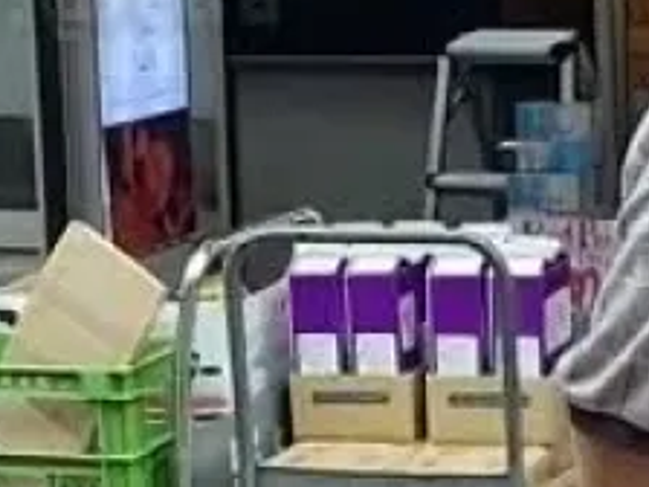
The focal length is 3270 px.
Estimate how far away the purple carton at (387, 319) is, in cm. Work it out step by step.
Opposite edges: (382, 246), (381, 376)
True size: about 26.8 cm
Size in the image = sqrt((382 - 381)^2 + (376 - 246)^2) = 130 px
Depth = focal length * true size / size in the image = 3270 * 26.8 / 130 = 674.1 cm
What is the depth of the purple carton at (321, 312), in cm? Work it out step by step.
Opposite edges: (316, 246), (318, 378)
True size: about 27.3 cm
Size in the image = sqrt((318 - 316)^2 + (378 - 246)^2) = 132 px
Depth = focal length * true size / size in the image = 3270 * 27.3 / 132 = 676.3 cm
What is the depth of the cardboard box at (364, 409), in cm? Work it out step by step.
Opposite edges: (289, 411), (424, 411)
True size: about 28.0 cm
Size in the image = 424 - 289 = 135 px
Depth = focal length * true size / size in the image = 3270 * 28.0 / 135 = 678.2 cm
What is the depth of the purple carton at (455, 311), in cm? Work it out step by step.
Opposite edges: (458, 244), (457, 378)
True size: about 27.4 cm
Size in the image = sqrt((458 - 457)^2 + (378 - 244)^2) = 134 px
Depth = focal length * true size / size in the image = 3270 * 27.4 / 134 = 668.6 cm
